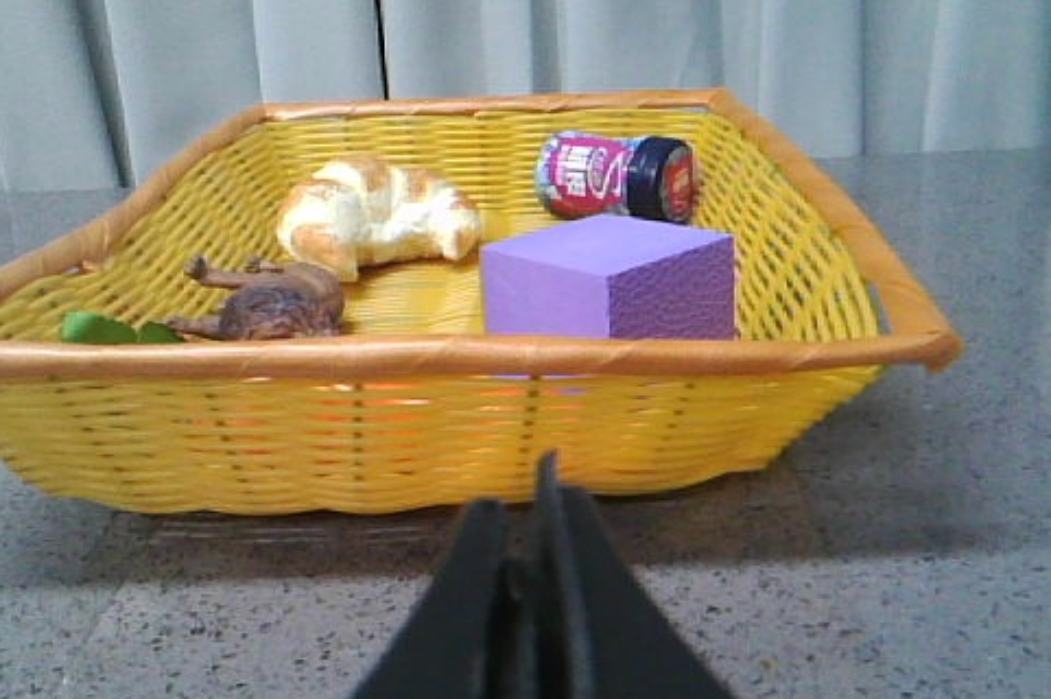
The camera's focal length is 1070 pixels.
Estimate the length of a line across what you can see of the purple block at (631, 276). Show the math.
Physical size ≈ 8.0 cm
Edge pixels: (483, 276), (735, 276)
Apparent size = 735 - 483 = 252 px
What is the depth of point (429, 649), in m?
0.082
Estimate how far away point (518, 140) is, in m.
0.624
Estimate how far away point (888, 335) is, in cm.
27.1
